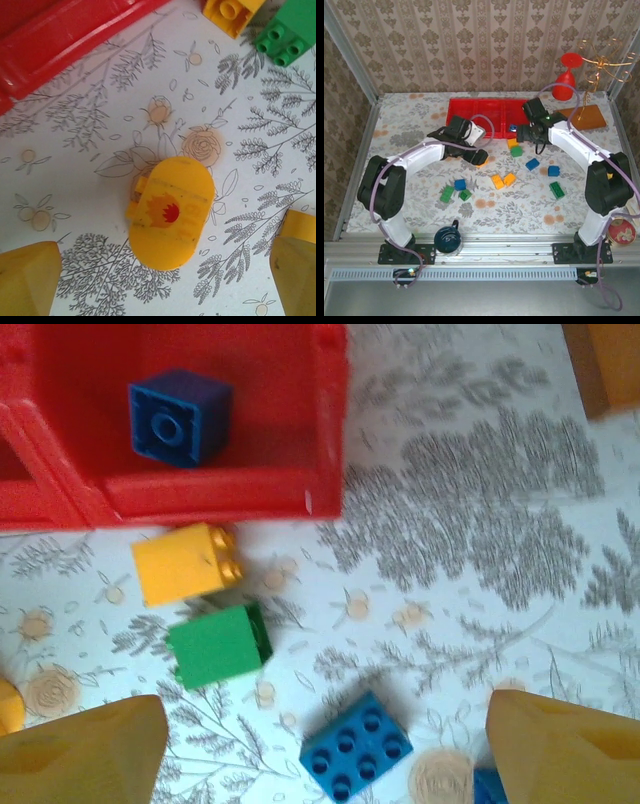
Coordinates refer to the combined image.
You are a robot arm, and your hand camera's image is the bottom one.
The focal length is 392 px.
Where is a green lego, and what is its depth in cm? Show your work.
Location: (218, 645)
Opposite edges: (176, 658), (266, 632)
Size in the image = √((266 − 176)² + (658 − 632)²) = 94 px
Real size ≈ 4.7 cm
Depth = focal length × real size ÷ size in the image = 392 × 4.7 ÷ 94 = 19.6 cm
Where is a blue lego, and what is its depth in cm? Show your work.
Location: (355, 746)
Opposite edges: (316, 781), (393, 718)
Size in the image = √((393 − 316)² + (781 − 718)²) = 99 px
Real size ≈ 4.8 cm
Depth = focal length × real size ÷ size in the image = 392 × 4.8 ÷ 99 = 19.0 cm
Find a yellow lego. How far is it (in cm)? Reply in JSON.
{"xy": [184, 562], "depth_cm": 18.3}
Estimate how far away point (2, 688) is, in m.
0.213
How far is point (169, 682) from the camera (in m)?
0.213
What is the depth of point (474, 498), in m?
0.211
